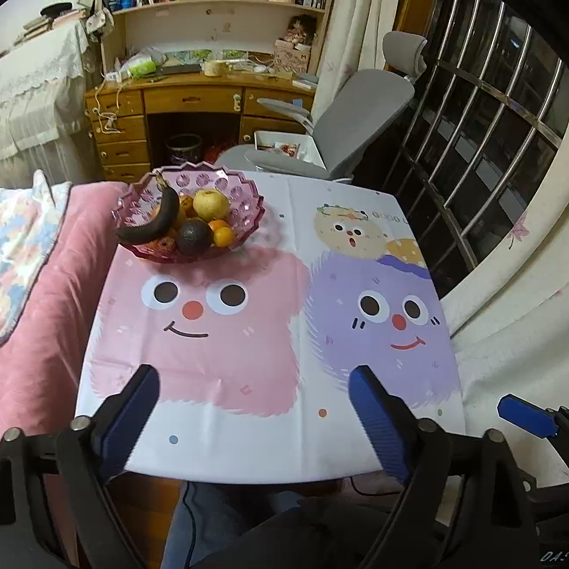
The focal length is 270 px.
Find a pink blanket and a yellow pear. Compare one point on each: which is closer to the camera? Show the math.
Pink blanket: pixel (46, 307), depth ≈ 53.3 cm
Yellow pear: pixel (210, 205), depth ≈ 46.5 cm
Depths: 46.5 < 53.3
Closer to the camera: yellow pear
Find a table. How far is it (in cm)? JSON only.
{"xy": [253, 455], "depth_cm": 32.2}
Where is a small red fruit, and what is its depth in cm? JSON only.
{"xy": [166, 243], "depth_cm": 41.7}
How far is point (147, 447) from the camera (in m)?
0.312
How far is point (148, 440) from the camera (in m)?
0.318
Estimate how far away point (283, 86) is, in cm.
95.9
